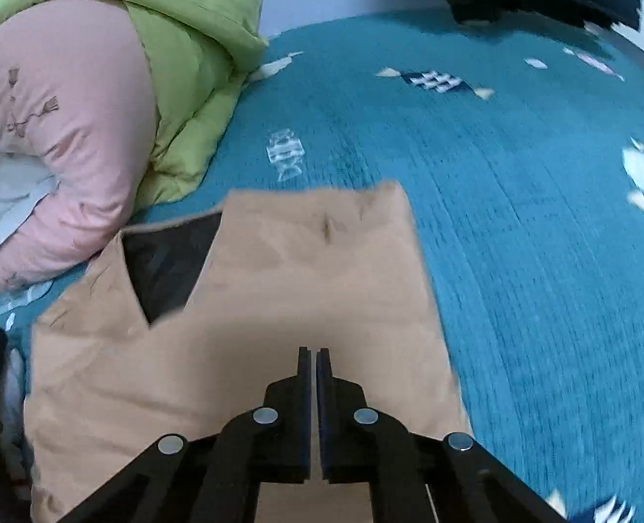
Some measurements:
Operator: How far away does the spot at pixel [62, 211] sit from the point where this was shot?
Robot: About 251 millimeters
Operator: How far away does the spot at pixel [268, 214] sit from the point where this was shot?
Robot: About 253 millimeters
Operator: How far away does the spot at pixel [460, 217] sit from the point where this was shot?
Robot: About 245 millimeters
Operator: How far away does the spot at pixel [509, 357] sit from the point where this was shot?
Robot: About 178 millimeters
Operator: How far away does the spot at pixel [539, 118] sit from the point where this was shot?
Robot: About 296 millimeters
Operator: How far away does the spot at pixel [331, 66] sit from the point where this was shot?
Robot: About 457 millimeters
